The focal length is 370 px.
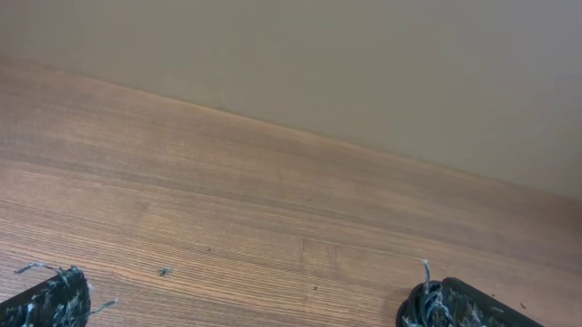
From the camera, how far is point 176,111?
21.99 inches

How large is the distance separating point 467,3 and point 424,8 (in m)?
0.06

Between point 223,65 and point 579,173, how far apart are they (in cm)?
67.3

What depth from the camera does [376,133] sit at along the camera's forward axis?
2.123 ft

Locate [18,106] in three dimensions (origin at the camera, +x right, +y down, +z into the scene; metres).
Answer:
(-0.349, -0.073, 0.440)

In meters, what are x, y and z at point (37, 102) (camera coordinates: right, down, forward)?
(-0.338, -0.082, 0.461)

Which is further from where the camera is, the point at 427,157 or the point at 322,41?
the point at 427,157

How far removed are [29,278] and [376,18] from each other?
20.84 inches

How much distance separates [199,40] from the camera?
55.7 cm

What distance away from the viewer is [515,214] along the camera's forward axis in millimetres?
597

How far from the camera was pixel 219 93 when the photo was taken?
600 mm

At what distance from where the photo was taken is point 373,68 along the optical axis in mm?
588

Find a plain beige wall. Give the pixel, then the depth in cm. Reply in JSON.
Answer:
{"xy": [358, 62], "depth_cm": 58.2}

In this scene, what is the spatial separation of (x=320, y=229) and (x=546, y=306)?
0.26 meters

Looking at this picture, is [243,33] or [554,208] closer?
[243,33]

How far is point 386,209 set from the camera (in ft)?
1.61

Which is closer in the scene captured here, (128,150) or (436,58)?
(128,150)

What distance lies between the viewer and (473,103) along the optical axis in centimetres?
62.4
